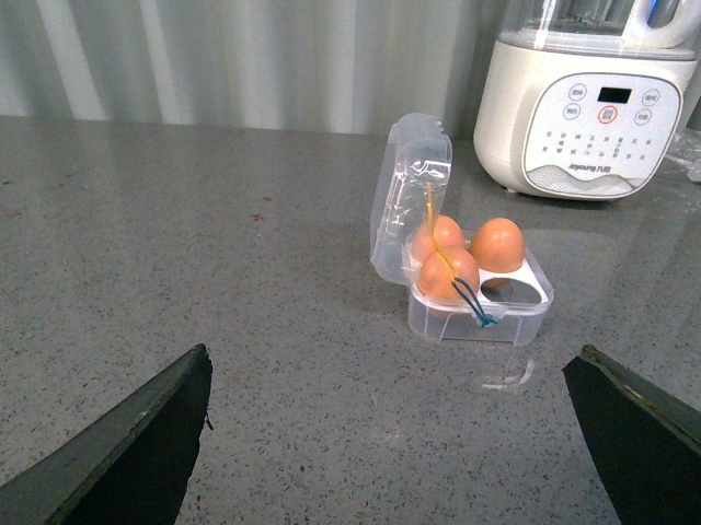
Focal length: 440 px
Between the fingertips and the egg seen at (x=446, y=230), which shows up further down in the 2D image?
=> The fingertips
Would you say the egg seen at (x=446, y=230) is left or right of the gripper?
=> Right
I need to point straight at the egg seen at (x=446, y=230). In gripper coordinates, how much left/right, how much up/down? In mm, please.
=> Right 63 mm / down 69 mm
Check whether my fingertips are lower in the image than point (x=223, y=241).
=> Yes
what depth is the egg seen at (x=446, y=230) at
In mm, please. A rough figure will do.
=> ~326 mm
